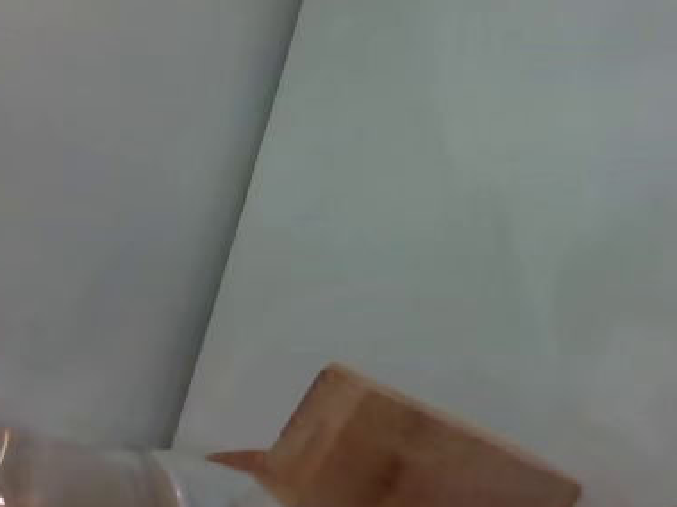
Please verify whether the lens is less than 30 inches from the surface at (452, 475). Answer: yes
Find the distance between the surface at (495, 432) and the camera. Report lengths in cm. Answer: 38
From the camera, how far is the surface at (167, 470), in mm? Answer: 238
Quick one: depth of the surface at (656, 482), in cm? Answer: 34
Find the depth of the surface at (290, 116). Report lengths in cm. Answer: 48
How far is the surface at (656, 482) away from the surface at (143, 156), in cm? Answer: 24
